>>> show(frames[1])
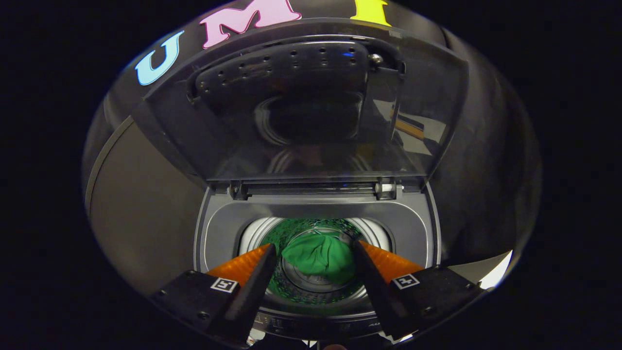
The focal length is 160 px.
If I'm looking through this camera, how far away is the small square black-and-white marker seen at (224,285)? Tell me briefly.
6.0 cm or so.
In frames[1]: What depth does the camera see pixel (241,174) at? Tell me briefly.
About 20.4 cm from the camera.
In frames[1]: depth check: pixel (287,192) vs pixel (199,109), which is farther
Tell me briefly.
Pixel (287,192), by depth.
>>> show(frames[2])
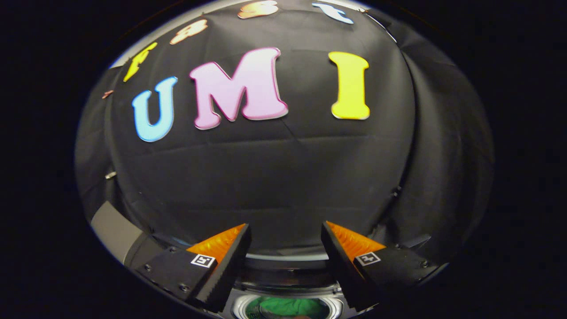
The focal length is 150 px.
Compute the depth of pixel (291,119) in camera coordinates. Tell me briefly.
Around 46.5 cm.
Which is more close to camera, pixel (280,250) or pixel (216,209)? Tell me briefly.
The nearer one is pixel (216,209).
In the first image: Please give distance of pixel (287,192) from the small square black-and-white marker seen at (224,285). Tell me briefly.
Best guess: 17.2 cm.
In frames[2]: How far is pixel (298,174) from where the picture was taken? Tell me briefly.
Roughly 55.7 cm.
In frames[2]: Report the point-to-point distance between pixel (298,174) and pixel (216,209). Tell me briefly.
Around 44.6 cm, point to point.
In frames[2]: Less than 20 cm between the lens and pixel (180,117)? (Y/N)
N
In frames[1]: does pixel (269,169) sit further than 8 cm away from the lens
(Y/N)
Y
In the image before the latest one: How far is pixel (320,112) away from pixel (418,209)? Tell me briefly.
19.4 cm
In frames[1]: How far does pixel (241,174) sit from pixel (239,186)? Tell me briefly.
~3.2 cm
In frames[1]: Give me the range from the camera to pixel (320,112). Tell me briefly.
It's about 12.6 cm away.
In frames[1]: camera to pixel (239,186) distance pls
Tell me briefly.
22.4 cm or so.
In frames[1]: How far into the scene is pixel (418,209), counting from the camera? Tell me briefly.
The depth is 18.9 cm.
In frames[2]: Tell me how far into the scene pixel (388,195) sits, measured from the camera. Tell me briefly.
Roughly 64.4 cm.
